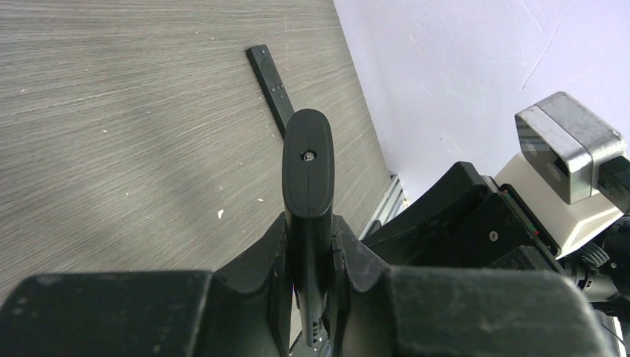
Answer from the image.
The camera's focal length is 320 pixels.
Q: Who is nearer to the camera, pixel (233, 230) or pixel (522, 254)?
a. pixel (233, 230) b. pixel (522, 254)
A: b
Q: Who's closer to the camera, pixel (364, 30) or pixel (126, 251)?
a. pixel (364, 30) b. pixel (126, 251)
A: b
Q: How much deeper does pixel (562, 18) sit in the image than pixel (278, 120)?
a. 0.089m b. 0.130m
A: b
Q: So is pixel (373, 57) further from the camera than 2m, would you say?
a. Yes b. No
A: b
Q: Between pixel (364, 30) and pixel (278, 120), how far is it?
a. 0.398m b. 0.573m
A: a
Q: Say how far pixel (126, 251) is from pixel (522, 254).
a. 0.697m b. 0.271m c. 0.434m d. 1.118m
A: b
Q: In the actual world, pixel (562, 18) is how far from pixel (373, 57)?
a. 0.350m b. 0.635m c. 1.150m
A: a
